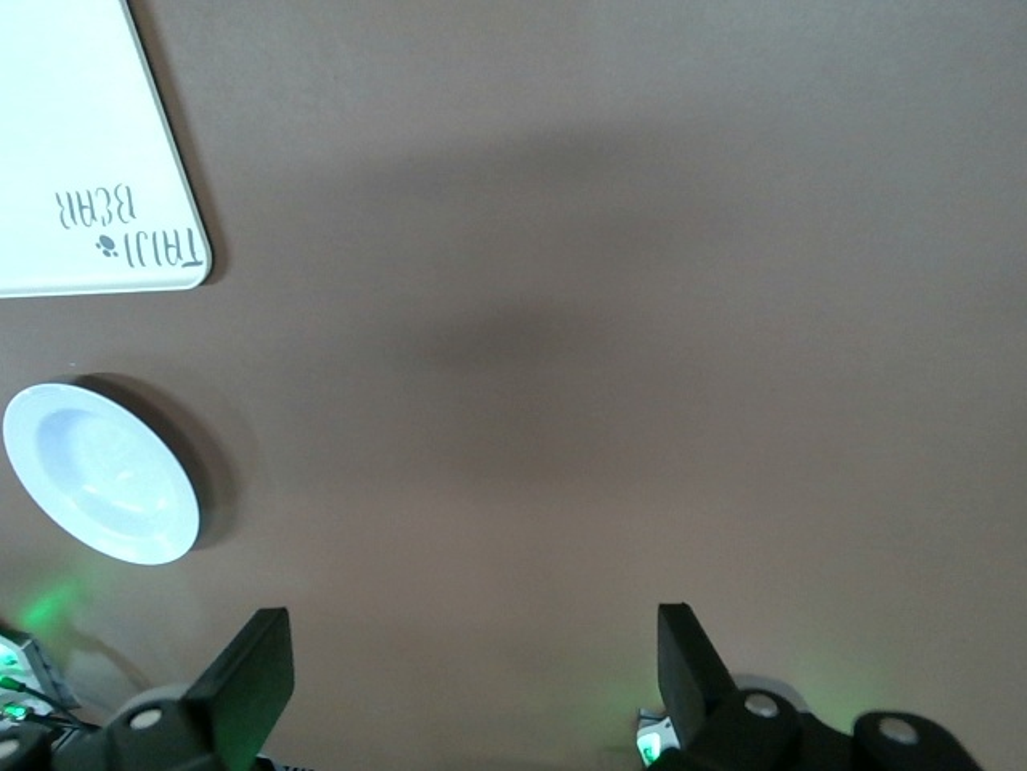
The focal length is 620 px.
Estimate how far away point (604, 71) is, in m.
0.37
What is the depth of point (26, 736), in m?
0.10
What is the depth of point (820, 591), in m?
0.51
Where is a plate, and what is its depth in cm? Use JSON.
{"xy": [93, 466], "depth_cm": 64.9}
